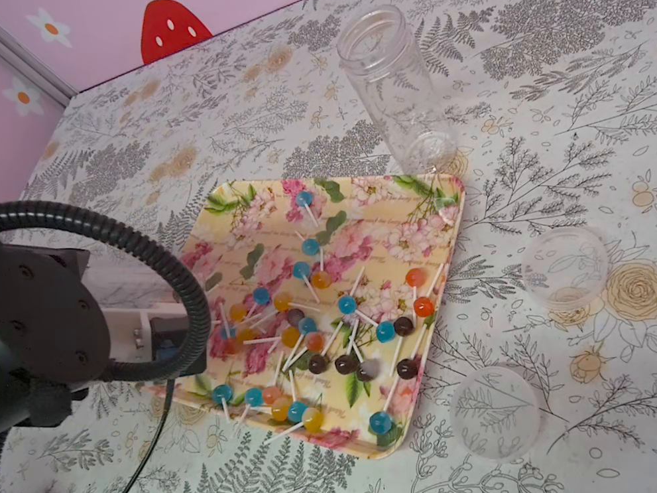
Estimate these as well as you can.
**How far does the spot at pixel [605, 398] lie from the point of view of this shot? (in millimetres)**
235 millimetres

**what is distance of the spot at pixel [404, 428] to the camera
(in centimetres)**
27.6 centimetres

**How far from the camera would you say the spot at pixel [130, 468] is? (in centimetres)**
41.3 centimetres

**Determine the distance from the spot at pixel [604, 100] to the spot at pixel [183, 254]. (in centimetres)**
41.8 centimetres

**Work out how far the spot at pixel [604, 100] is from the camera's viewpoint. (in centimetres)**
33.6 centimetres

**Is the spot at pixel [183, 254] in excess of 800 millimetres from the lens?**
no

